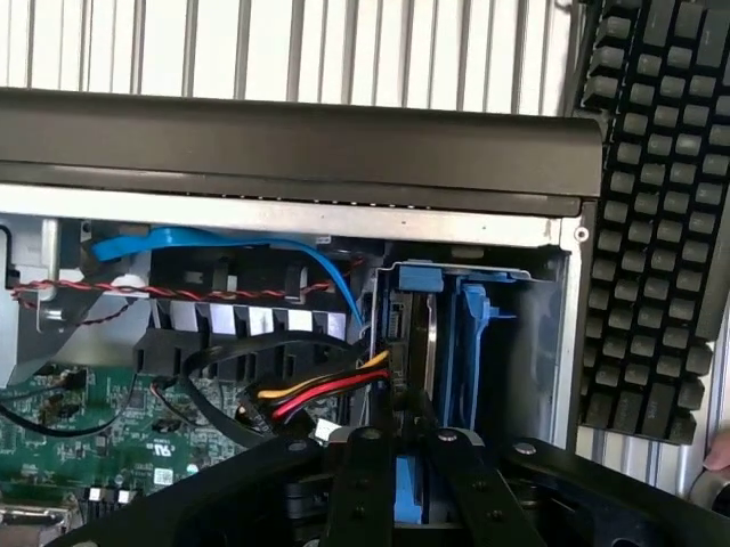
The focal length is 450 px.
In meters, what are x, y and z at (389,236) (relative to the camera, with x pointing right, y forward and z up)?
(0.009, 0.158, 0.015)

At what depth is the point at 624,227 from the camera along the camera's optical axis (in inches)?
11.54

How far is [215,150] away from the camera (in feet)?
0.519

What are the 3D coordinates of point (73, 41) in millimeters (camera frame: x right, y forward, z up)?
(-221, 337, 180)

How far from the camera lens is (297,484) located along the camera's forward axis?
0.094 m

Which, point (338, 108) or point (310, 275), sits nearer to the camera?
point (338, 108)

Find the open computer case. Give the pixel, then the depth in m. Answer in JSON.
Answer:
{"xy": [297, 141], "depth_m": 0.157}

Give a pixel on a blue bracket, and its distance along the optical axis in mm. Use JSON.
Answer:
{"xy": [470, 341], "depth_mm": 201}

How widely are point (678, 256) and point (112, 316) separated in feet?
1.177

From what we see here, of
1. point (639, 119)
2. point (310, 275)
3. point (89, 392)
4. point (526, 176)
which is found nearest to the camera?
point (526, 176)

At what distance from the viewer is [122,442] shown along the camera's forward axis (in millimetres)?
323

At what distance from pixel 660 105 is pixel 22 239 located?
0.389m

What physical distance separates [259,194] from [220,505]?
10.6cm

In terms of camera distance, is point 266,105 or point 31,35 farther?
point 31,35

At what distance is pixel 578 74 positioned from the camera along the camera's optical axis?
0.309 metres

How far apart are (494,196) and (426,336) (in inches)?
2.35

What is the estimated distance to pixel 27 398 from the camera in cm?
29.7

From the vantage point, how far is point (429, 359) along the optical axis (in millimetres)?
179

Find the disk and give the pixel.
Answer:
(410, 487)

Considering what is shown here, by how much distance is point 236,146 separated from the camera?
0.158 meters
